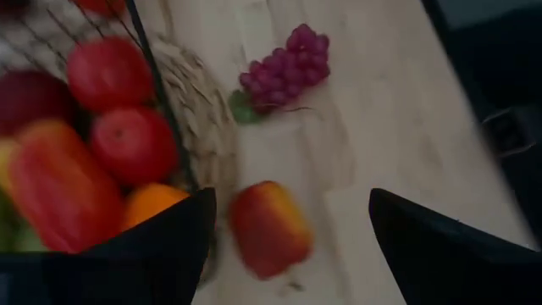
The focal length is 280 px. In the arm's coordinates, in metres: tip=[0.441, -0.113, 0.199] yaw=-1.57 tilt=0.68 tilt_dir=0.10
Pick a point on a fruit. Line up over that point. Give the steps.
Fruit: pixel (268, 224)
Going straight down, the gripper lands at: (297, 228)
Offset right in the image ≈ -0.026 m
Offset up in the image ≈ 0.004 m
Image right, in the arm's axes = (cos(yaw), sin(yaw)) = (cos(-1.57), sin(-1.57)) = (0.001, -1.000)
Image up, in the arm's axes = (-sin(yaw), cos(yaw)) = (1.000, 0.001)
Move = offset right × image right + offset up × image up = -0.026 × (0.001, -1.000) + 0.004 × (1.000, 0.001) = (0.004, 0.026) m
New position = tip + move = (0.441, -0.113) + (0.004, 0.026) = (0.445, -0.087) m
Distance to move = √(0.004² + 0.026²) = 0.026 m
Lined up already (within 0.02 m)? 0.026 ≥ 0.02, so no
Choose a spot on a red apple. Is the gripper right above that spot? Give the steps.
Red apple: pixel (132, 143)
Going straight down, the gripper lands at: (297, 228)
Offset right in the image ≈ -0.144 m
Offset up in the image ≈ 0.070 m
Image right, in the arm's axes = (cos(yaw), sin(yaw)) = (cos(-1.57), sin(-1.57)) = (0.001, -1.000)
Image up, in the arm's axes = (-sin(yaw), cos(yaw)) = (1.000, 0.001)
Move = offset right × image right + offset up × image up = -0.144 × (0.001, -1.000) + 0.070 × (1.000, 0.001) = (0.070, 0.144) m
New position = tip + move = (0.441, -0.113) + (0.070, 0.144) = (0.511, 0.031) m
Distance to move = √(0.070² + 0.144²) = 0.160 m
Lined up (within 0.02 m)? 0.160 ≥ 0.02, so no
